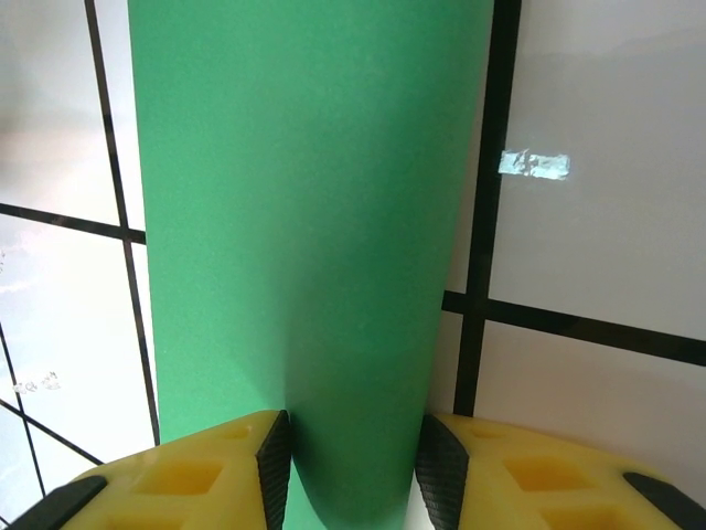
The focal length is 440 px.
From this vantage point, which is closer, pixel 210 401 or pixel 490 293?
pixel 490 293

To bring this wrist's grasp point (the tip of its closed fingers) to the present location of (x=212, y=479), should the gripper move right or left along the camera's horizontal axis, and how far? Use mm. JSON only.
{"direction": "left", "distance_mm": 24}

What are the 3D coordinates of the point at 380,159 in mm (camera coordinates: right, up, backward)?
(4, 18, -69)

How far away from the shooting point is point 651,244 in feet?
0.204

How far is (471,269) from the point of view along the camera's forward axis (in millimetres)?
76

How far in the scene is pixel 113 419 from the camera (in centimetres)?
15.8

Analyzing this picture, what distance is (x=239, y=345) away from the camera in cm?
10.2

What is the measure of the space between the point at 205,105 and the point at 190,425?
0.289 ft

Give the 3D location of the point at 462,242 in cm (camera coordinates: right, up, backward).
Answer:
(1.9, 0.5, -7.6)

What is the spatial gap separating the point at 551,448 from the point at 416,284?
35 millimetres

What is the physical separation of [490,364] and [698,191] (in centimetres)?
4.1

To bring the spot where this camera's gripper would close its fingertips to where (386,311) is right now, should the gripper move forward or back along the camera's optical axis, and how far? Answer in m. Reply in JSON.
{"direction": "back", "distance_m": 0.017}

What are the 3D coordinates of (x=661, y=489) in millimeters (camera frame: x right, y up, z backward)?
(42, -30, -59)

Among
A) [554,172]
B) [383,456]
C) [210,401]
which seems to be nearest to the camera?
[554,172]

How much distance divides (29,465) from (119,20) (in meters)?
0.221

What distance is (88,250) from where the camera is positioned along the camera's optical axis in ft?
0.444

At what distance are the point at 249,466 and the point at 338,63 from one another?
0.214 ft

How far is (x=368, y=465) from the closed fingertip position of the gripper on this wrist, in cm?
0.8

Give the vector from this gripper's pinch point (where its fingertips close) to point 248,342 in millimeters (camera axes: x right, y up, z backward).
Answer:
(-26, 18, -7)

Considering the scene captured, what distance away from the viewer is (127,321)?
0.445 ft

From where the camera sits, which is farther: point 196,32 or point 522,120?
point 196,32

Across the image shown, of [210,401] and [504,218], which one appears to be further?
[210,401]

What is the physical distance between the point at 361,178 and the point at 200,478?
0.056 metres

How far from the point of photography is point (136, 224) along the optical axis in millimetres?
120

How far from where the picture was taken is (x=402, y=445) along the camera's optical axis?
8.6 centimetres

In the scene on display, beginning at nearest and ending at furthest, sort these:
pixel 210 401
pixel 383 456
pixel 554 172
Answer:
pixel 554 172, pixel 383 456, pixel 210 401

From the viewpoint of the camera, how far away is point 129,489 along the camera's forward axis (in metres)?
0.061
